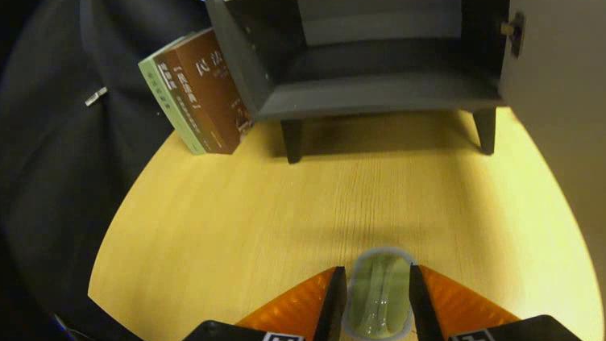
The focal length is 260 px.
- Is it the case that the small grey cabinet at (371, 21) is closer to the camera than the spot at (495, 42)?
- nope
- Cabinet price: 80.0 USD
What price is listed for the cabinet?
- 80.0 USD
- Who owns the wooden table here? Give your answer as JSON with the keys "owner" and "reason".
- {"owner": null, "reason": "The photo doesn't show who owns the table, so I can't tell."}
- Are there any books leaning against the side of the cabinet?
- Yes, some books are leaning against its left side.
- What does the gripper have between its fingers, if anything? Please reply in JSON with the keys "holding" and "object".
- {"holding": true, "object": "a rounded, greenish object with a pale rim"}
